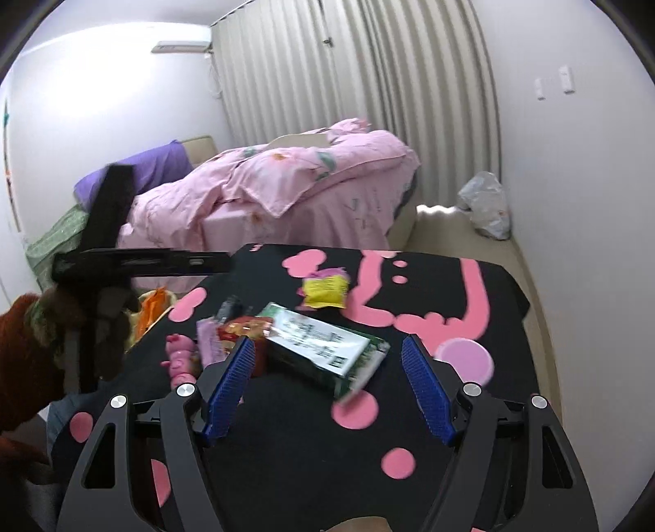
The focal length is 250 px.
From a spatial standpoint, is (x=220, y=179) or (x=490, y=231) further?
(x=490, y=231)

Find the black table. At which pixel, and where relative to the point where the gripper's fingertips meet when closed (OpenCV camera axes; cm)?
(504,287), offset (27.0, -1.8, 19.3)

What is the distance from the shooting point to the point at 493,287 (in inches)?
12.79

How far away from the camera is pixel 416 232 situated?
65.77 inches

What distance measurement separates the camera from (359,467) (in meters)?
0.16

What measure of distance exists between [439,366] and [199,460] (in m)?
0.09

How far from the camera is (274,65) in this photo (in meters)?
1.84

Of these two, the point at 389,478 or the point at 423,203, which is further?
the point at 423,203

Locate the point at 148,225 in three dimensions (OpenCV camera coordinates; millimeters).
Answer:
(-573, -159, 649)

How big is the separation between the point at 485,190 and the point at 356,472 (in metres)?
1.75

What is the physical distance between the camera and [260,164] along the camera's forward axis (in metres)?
0.51

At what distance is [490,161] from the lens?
158.6 centimetres

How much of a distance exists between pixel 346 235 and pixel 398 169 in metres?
0.62

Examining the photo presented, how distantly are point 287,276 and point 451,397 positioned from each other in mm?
365

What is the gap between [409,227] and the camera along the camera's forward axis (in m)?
1.53

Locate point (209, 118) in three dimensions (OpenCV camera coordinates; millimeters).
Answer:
(-1331, -1760, 2217)

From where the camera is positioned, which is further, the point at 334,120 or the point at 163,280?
the point at 334,120

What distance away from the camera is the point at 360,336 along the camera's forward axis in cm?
24.7
